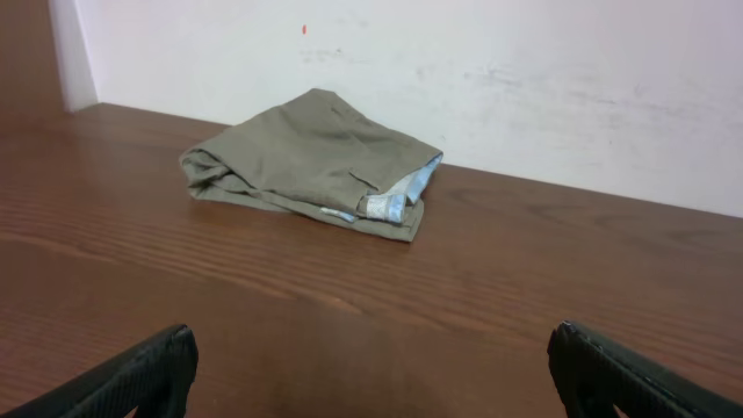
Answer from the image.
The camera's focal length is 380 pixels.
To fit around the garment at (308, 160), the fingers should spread 262 mm.
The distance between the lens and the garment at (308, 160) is 484 mm.
